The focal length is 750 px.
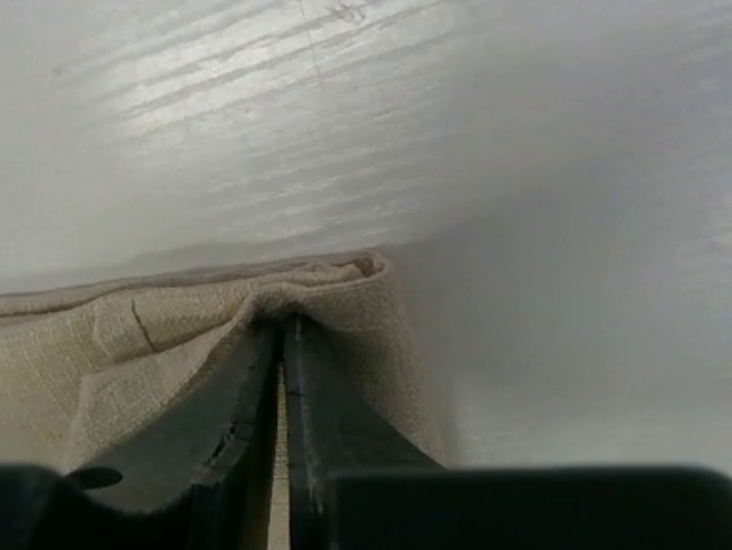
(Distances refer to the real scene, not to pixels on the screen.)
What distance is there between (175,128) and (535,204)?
6.9 cm

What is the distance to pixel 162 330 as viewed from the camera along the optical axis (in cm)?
15.6

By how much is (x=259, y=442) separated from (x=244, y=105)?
0.241 ft

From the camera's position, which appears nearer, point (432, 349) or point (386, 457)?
point (386, 457)

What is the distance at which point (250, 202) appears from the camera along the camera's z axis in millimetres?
146

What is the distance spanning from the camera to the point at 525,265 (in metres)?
0.138

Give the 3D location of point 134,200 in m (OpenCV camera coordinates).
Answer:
(-0.048, -0.015, 0.153)

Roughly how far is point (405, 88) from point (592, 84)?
0.100ft

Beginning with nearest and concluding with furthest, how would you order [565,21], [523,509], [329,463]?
[523,509], [329,463], [565,21]

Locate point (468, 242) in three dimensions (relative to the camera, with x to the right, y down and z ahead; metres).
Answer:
(0.018, -0.006, 0.139)

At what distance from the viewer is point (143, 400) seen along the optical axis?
160mm

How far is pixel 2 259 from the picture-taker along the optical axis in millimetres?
167

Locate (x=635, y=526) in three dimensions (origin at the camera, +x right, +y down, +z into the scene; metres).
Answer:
(0.012, 0.011, 0.034)

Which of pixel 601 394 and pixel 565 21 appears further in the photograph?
pixel 601 394

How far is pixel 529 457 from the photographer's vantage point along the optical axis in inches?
6.02

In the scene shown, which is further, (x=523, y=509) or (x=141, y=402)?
(x=141, y=402)

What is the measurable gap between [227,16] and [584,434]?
0.339 ft

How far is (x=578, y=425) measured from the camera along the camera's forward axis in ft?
0.484

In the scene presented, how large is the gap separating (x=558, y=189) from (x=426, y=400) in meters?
0.050

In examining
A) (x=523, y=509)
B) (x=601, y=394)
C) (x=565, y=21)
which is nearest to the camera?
(x=523, y=509)

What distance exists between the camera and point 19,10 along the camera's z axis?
0.142m

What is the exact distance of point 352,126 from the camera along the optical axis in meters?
0.136

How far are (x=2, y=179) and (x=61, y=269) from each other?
0.023 m
